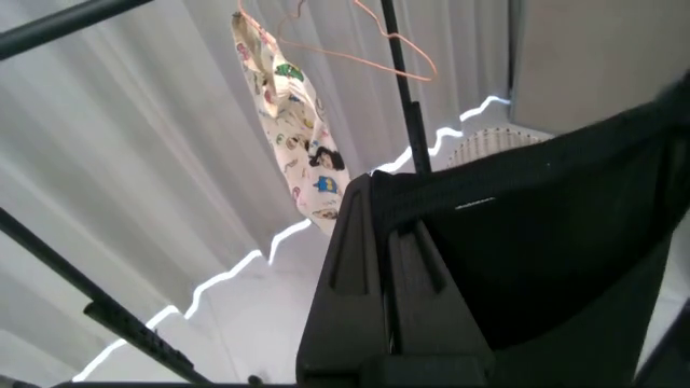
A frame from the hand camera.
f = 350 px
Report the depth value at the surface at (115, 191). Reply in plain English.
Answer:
It's about 4.0 feet away.
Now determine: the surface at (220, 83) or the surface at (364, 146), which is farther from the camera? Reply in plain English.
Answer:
The surface at (364, 146) is the more distant one.
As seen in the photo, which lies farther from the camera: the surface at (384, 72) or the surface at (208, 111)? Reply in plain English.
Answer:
The surface at (384, 72).
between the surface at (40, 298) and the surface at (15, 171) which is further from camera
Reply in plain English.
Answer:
The surface at (40, 298) is farther.
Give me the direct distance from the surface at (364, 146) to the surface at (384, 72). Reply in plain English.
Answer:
About 1.1 feet apart.
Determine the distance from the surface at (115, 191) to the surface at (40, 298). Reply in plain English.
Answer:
Approximately 1.5 feet.
